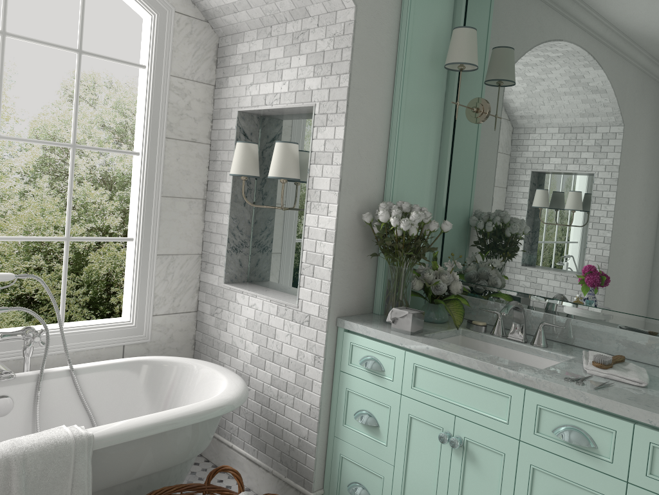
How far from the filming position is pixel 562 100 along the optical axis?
9.62 feet

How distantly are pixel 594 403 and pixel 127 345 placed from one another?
2.61m

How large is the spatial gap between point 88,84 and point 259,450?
6.59m

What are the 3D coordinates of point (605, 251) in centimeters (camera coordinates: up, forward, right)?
(-13, 276, 134)

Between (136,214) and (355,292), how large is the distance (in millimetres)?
1433

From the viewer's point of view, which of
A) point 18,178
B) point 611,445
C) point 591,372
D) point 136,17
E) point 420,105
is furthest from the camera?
point 136,17

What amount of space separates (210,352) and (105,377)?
0.75 m

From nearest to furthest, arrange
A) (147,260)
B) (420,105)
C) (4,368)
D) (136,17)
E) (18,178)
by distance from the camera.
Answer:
(4,368) → (420,105) → (147,260) → (18,178) → (136,17)

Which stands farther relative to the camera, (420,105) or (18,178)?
(18,178)

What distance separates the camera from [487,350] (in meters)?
2.93

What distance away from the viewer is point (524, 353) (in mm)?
2795

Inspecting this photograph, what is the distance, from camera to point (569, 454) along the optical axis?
84.8 inches

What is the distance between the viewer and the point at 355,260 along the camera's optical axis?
3.07m

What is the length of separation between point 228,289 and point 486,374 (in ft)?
5.74

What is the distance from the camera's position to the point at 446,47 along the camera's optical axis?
11.1ft

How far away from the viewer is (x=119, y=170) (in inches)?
339

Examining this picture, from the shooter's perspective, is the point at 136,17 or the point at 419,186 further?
the point at 136,17

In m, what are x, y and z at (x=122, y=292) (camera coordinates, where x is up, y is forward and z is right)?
(-1.07, 8.83, -3.20)

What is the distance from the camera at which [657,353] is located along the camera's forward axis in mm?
2585

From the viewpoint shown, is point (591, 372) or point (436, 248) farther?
point (436, 248)

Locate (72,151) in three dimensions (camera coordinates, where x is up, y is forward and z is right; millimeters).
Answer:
(398, 3172, -1430)

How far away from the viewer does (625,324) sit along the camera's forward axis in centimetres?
268

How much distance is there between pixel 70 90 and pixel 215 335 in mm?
5805
